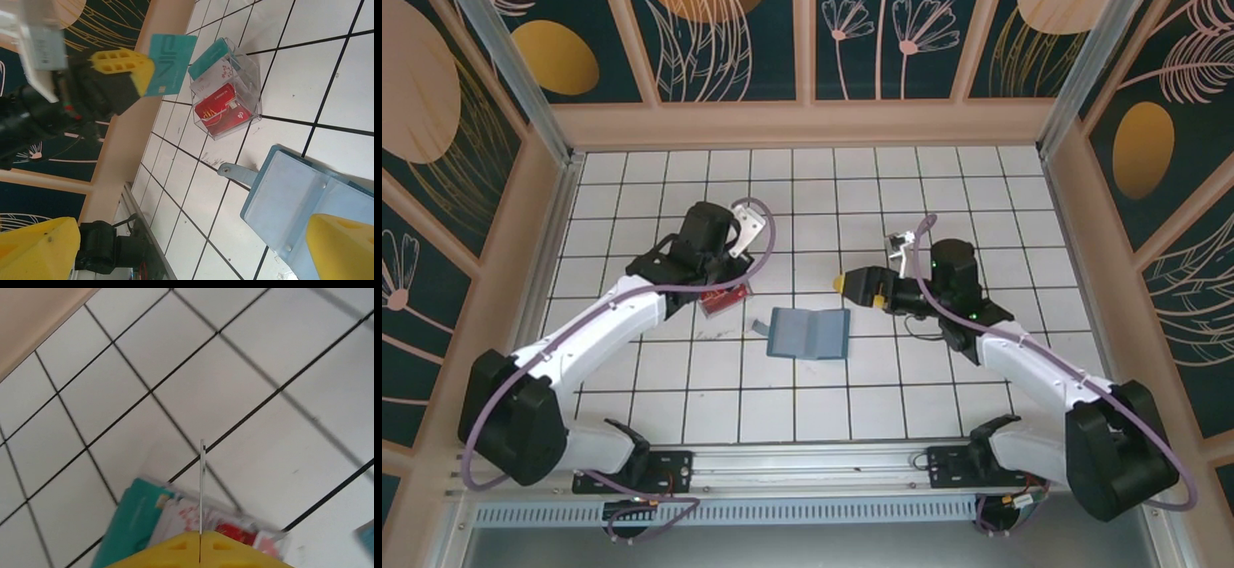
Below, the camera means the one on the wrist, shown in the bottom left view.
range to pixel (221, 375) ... 30.1 centimeters
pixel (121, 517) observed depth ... 21.7 centimeters
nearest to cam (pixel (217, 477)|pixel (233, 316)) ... pixel (217, 477)
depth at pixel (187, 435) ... 29.2 centimeters
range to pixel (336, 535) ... 21.5 centimeters
